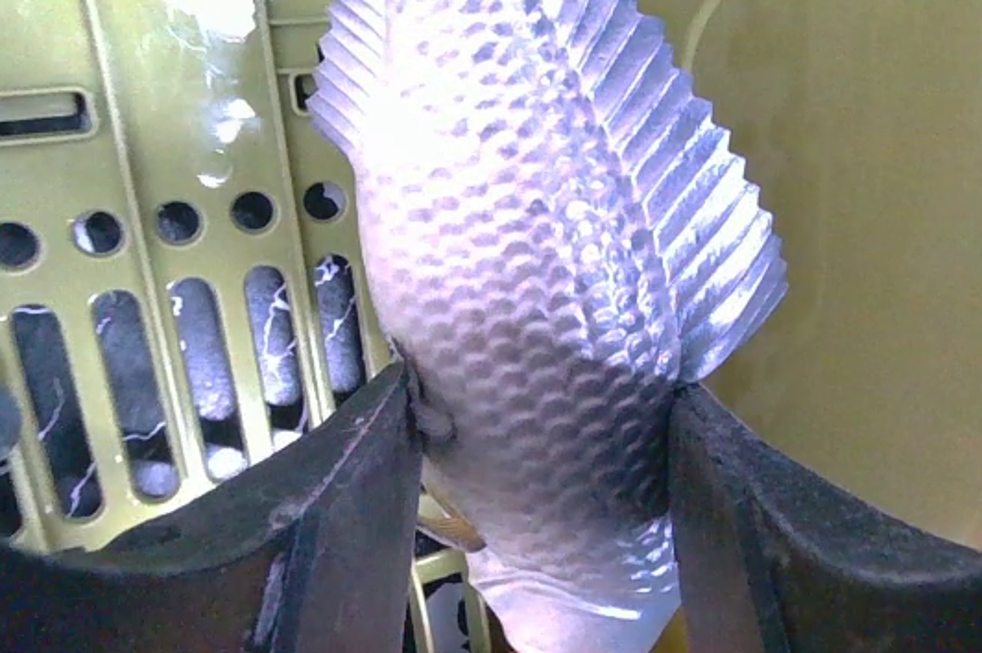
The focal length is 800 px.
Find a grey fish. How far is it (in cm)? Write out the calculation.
Pixel: (578, 272)
Edges: (370, 290), (745, 178)
Span in pixels = √((745 - 370)² + (290 - 178)²) = 391 px
Actual span ≈ 6.4 cm
Distance from the camera = focal length × actual span / span in pixels = 800 × 6.4 / 391 = 13.1 cm
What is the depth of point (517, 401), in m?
0.126
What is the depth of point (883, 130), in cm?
13.1
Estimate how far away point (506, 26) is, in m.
0.115
